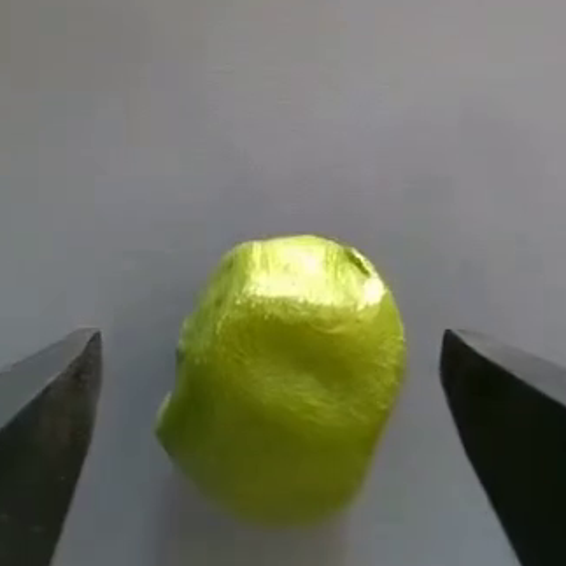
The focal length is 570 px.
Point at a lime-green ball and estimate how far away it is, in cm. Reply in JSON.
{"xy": [284, 381], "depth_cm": 9.7}
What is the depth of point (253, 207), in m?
0.14
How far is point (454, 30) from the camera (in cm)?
16.1
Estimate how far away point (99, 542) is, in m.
0.13
